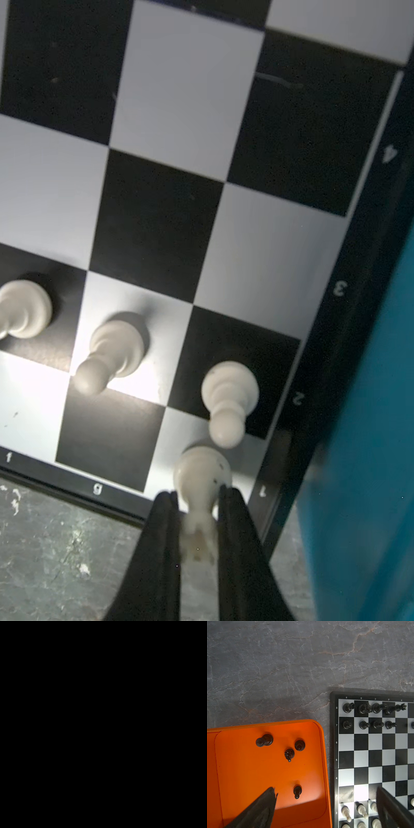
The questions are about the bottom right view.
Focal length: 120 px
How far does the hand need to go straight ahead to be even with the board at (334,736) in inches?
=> About 5 inches
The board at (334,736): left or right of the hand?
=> Right
